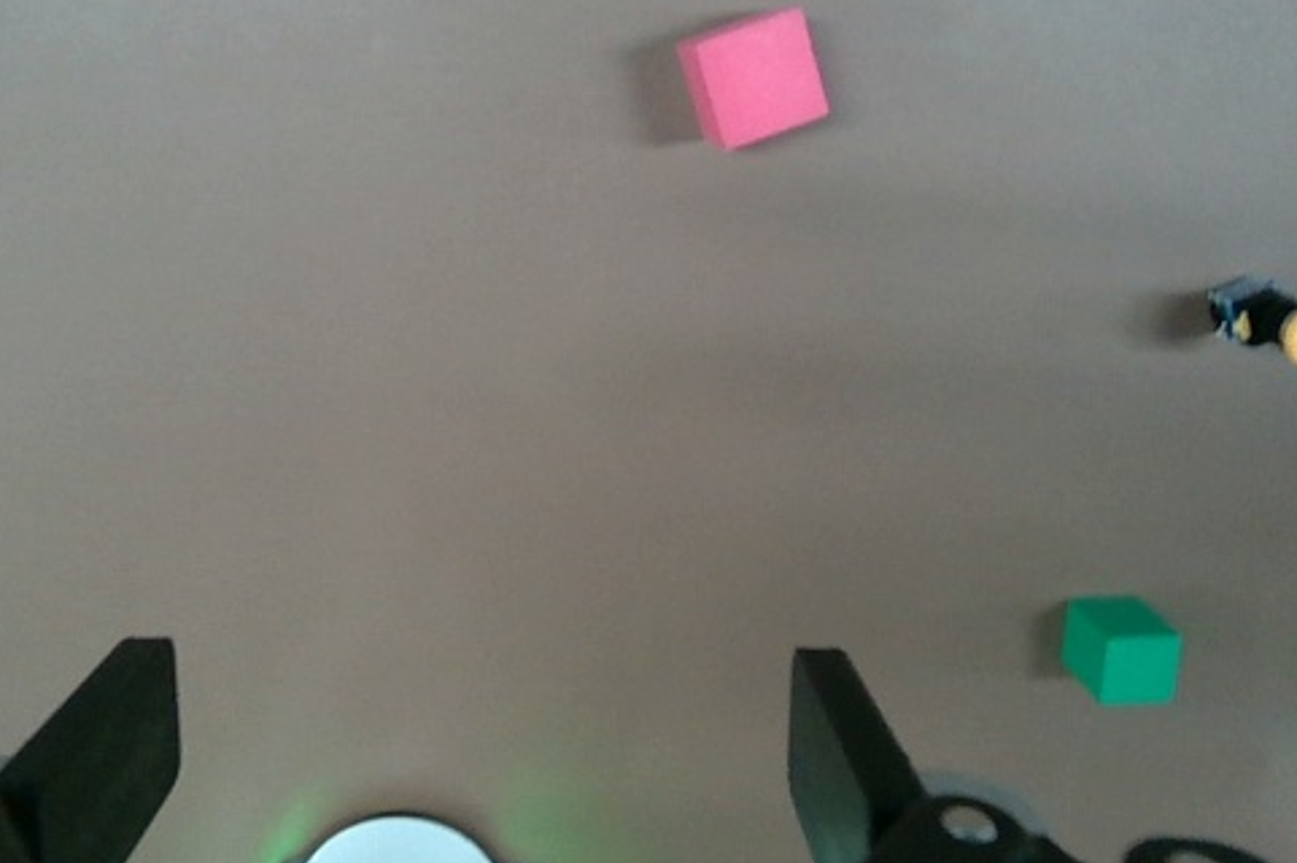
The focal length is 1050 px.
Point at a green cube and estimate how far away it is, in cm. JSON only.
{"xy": [1120, 648], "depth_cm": 66.4}
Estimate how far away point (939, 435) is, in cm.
67.7
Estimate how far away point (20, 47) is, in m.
0.594
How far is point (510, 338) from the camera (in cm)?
64.9
